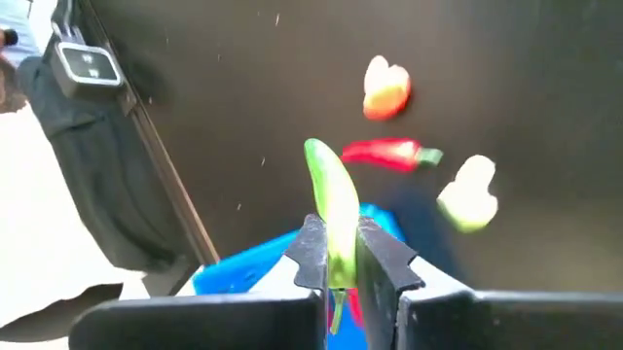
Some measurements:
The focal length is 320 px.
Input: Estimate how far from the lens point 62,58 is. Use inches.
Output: Somewhere near 11.5 in.
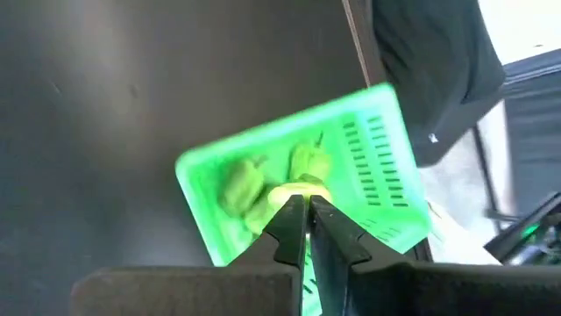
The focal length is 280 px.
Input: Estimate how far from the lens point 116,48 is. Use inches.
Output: Somewhere near 6.9 in.
